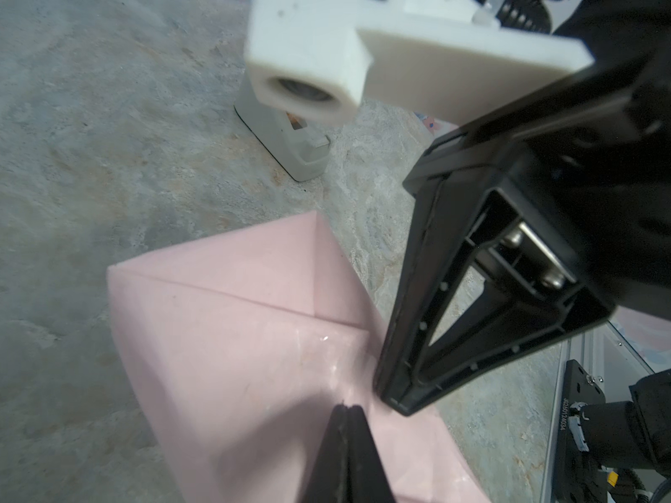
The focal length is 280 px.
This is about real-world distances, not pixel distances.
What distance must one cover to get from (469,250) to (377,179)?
0.335 m

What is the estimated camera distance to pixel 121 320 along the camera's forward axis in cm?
8.9

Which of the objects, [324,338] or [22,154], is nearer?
[324,338]

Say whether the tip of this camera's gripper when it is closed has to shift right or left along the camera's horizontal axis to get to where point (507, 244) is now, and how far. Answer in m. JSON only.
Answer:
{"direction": "right", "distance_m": 0.049}

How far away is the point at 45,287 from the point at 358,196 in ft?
0.953

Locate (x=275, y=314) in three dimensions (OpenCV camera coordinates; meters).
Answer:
(-0.021, 0.021, 0.101)

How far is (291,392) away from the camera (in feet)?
0.304

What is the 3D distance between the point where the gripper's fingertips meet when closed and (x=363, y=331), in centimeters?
3.0

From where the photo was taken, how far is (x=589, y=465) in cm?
30.9

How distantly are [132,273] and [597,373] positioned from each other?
625mm

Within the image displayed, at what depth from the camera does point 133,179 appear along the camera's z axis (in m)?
0.246

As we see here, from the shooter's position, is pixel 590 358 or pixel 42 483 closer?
pixel 42 483

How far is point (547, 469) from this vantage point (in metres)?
0.298

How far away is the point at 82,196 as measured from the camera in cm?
22.2

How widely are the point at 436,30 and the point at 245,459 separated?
11.9 cm

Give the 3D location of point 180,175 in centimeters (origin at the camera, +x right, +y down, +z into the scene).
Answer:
(-14.0, -6.4, 26.6)

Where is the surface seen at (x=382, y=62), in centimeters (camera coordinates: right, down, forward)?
(1.3, -5.0, 8.0)

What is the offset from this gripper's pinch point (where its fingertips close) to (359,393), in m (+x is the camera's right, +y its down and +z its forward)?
(0.004, -0.004, 0.008)

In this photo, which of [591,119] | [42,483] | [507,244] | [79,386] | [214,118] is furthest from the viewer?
[214,118]

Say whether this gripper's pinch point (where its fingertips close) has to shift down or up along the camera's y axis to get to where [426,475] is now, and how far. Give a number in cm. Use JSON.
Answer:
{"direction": "down", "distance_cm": 2.1}

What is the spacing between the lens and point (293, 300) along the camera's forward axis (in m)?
0.107

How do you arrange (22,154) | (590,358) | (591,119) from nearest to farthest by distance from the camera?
(591,119) < (22,154) < (590,358)

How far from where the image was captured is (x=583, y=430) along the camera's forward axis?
0.321 metres

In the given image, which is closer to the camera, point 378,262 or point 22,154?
point 22,154

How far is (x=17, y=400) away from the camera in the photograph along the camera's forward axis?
0.159m

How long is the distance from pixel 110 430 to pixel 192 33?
0.406m
